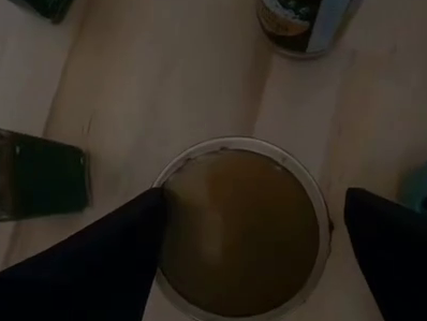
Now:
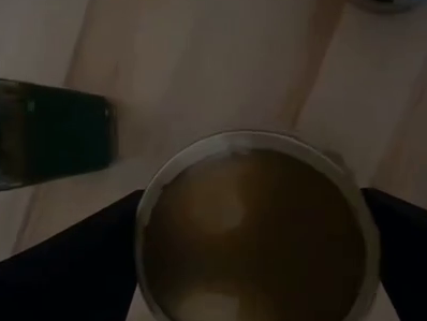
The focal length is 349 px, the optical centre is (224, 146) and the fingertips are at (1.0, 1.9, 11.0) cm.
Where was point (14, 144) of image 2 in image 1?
[6, 181]
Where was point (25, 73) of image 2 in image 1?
[10, 126]
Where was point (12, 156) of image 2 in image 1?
[3, 192]
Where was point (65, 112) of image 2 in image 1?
[46, 155]
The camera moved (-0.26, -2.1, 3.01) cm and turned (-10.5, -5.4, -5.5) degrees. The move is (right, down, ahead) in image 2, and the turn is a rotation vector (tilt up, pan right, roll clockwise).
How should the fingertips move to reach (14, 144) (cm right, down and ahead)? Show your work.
Match in image 1: (6, 181)
Lens distortion: small
Without the rotation = (6, 181) rotated by (10.5, 5.4, 5.5) degrees = (49, 98)
Shift in y = 98 − 144 = -46 px
Pixels from centre = 98 − 146 = -48 px
Depth = (focal length × move down − pixels from centre × move ahead) / shift = (349 × (-2.1) − (-48) × 3.01) / (-46) = (-732.9 − (-144.48)) / (-46) = -588.42 / (-46) = 12.8 cm
Right of the camera = (x − centre x) × depth / focal length = (14 − 224) × 12.8 / 349 = -7.7 cm
Down from the camera = (y − centre y) × depth / focal length = (144 − 146) × 12.8 / 349 = -0.1 cm
Offset = (right, down, depth) − fingertips = (-7.7, -0.1, 12.8) − (1.0, 1.9, 11.0) = (-8.7, -2.0, 1.8) cm
Between the fingers? no
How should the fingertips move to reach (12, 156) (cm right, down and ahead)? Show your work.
Match in image 1: (3, 192)
Lens distortion: small
Without the rotation = (3, 192) rotated by (10.5, 5.4, 5.5) degrees = (47, 108)
Shift in y = 108 − 156 = -48 px
Pixels from centre = 108 − 146 = -38 px
Depth = (focal length × move down − pixels from centre × move ahead) / shift = (349 × (-2.1) − (-38) × 3.01) / (-48) = (-732.9 − (-114.38)) / (-48) = -618.52 / (-48) = 12.9 cm
Right of the camera = (x − centre x) × depth / focal length = (12 − 224) × 12.9 / 349 = -7.8 cm
Down from the camera = (y − centre y) × depth / focal length = (156 − 146) × 12.9 / 349 = 0.4 cm
Offset = (right, down, depth) − fingertips = (-7.8, 0.4, 12.9) − (1.0, 1.9, 11.0) = (-8.8, -1.5, 1.9) cm
Between the fingers? no
